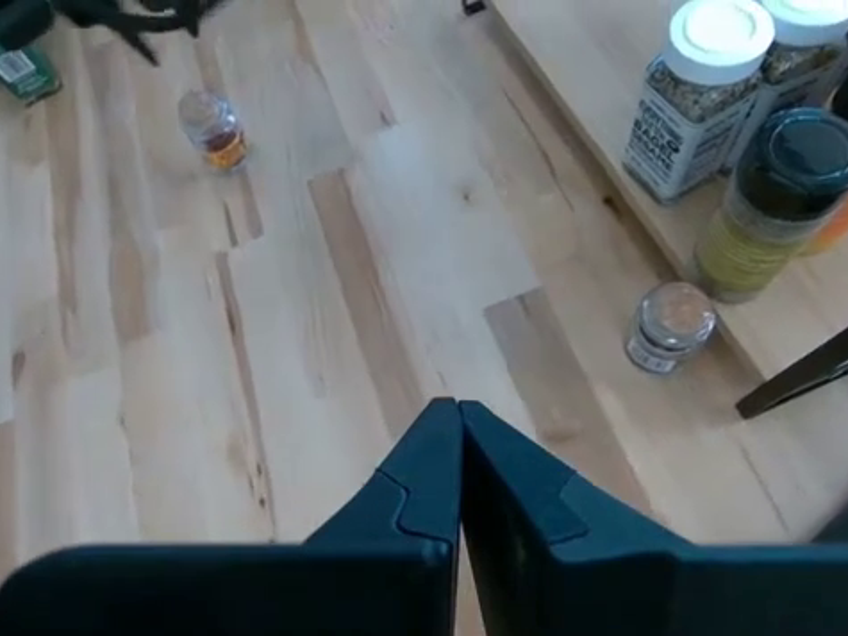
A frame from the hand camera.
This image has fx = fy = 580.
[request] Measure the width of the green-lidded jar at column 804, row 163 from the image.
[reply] Approx. 45 millimeters.
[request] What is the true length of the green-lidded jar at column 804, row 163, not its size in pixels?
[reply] Approx. 106 millimeters.
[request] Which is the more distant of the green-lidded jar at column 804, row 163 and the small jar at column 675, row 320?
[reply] The small jar.
